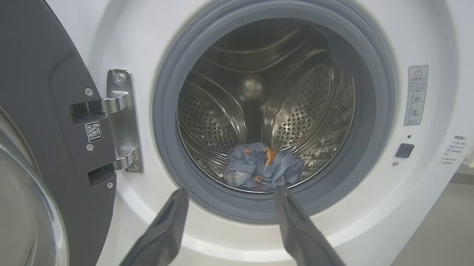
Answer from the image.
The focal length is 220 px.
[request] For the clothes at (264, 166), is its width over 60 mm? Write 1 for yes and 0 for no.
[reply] 1
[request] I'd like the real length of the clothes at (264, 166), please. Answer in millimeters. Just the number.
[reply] 155
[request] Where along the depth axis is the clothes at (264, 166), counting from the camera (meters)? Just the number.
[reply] 0.425
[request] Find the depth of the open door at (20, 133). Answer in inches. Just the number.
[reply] 6.1
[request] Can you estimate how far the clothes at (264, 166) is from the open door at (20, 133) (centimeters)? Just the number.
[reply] 34.7
